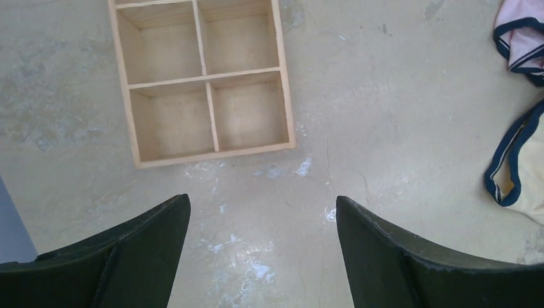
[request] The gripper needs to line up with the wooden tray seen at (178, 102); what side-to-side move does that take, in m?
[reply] 0.10 m to the left
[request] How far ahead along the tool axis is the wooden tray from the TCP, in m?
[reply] 0.18 m
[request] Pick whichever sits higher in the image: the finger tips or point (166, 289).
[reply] the finger tips
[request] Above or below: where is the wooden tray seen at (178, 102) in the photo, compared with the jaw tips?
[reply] above
